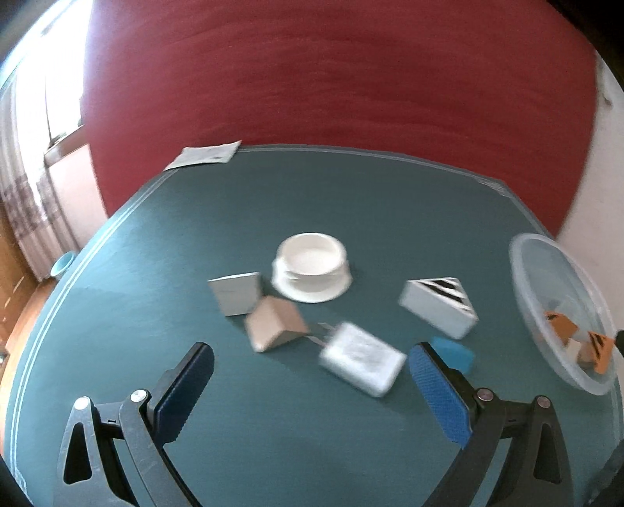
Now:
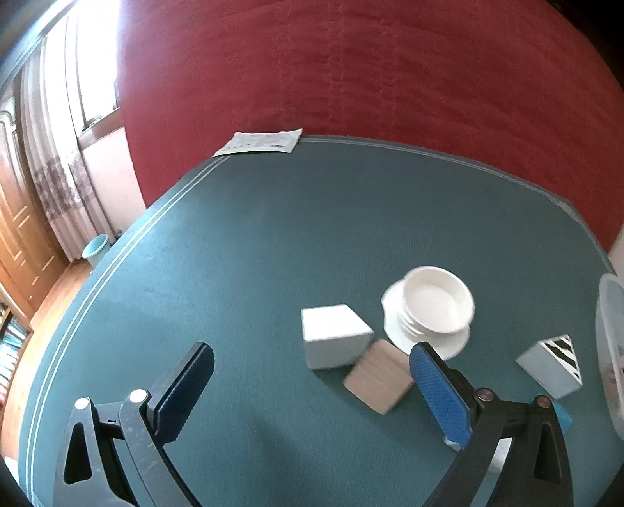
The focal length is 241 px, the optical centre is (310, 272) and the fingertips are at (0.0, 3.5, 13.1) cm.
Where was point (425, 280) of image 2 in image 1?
[304, 242]
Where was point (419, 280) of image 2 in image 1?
[298, 242]
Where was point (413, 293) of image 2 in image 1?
[293, 252]
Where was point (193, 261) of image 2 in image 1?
[145, 251]
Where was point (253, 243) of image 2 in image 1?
[189, 234]
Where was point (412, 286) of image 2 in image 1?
[292, 247]
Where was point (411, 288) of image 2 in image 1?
[291, 248]
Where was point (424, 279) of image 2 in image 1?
[303, 241]
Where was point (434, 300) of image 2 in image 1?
[311, 255]
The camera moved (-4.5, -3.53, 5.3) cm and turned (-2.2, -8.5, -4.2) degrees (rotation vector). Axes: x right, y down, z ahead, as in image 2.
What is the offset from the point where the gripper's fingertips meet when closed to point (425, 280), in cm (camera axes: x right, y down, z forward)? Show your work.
Match in image 1: (304, 242)
Lens distortion: too large to triangulate
Depth by eye ≈ 14.2 cm
Right of the camera ≈ 7.4 cm
Down from the camera ≈ 0.5 cm
Offset = (right, down, depth) - fingertips = (7.4, 0.5, 14.2) - (0.0, 3.5, 13.1) = (7.4, -3.0, 1.1) cm
Between the fingers? no
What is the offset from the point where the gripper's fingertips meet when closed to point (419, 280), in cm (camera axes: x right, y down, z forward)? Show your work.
Match in image 1: (298, 242)
Lens distortion: too large to triangulate
Depth by eye ≈ 14.2 cm
Right of the camera ≈ 6.9 cm
Down from the camera ≈ 0.5 cm
Offset = (right, down, depth) - fingertips = (6.9, 0.5, 14.2) - (0.0, 3.5, 13.1) = (6.9, -3.0, 1.1) cm
Between the fingers? no
